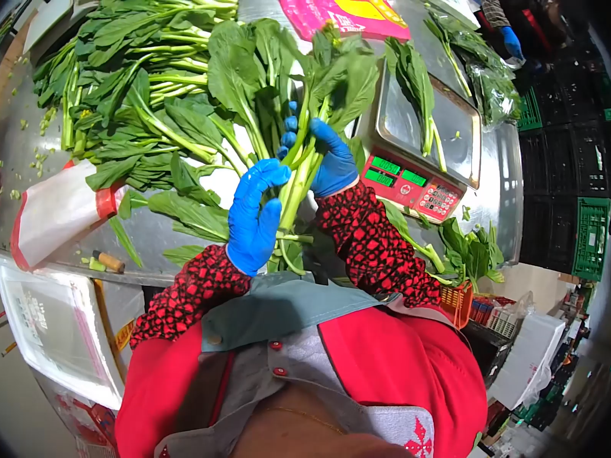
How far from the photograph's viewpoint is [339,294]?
0.851ft

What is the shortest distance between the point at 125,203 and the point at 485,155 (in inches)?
40.02

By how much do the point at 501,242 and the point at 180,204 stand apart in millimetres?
991

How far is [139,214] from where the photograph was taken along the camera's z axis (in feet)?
1.293

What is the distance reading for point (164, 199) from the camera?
0.372 metres

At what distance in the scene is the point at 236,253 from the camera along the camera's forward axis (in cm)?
28.1

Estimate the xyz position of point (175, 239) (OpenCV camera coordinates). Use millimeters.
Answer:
(-261, 22, 418)

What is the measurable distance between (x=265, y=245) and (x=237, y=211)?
0.052 meters

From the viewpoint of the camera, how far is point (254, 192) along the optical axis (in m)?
0.264

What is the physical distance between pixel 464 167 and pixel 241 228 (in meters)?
0.500

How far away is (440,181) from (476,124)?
0.683ft

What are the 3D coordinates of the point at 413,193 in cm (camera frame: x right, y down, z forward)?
(24.1, -7.8, 47.8)

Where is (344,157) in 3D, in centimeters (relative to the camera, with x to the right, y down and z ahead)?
(4.9, -8.8, 27.7)

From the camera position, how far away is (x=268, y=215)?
0.258 m

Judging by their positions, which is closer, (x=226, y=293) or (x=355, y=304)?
(x=355, y=304)

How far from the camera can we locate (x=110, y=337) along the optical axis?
0.403 metres

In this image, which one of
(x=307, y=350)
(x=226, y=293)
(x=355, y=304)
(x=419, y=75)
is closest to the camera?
(x=307, y=350)

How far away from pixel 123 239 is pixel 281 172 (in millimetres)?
384

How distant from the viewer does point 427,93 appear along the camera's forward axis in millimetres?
365

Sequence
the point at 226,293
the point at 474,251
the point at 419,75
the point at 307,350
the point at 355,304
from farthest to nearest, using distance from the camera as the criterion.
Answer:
the point at 474,251 → the point at 419,75 → the point at 226,293 → the point at 355,304 → the point at 307,350

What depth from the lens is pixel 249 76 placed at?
1.210 feet

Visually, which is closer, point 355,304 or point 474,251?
point 355,304

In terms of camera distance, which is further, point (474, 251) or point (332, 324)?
point (474, 251)
